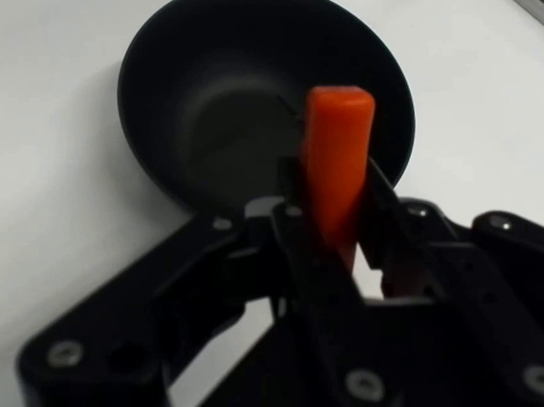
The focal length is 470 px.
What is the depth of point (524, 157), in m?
0.417
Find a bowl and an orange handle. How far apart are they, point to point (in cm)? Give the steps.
Bowl: at (226, 135), depth ≈ 35.2 cm
Orange handle: at (339, 135), depth ≈ 13.8 cm
Difference in the image plane ≈ 4.7 cm
Depth difference = 35.2 − 13.8 = 21.4 cm
Total distance = √(difference in the image plane² + depth difference²) = √(4.7² + 21.4²) = 21.9 cm
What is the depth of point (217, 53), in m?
0.361
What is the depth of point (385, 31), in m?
0.472
